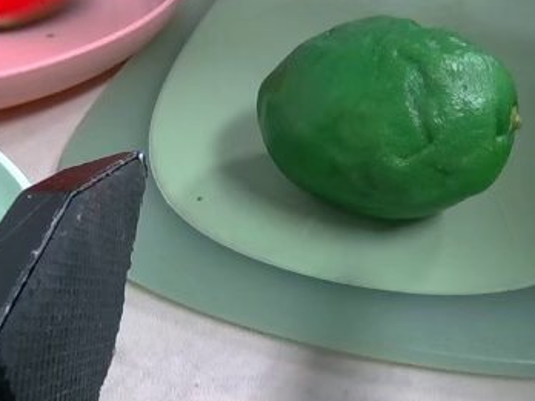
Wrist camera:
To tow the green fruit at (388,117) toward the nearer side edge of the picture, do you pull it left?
No

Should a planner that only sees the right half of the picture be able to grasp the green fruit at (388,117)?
Yes

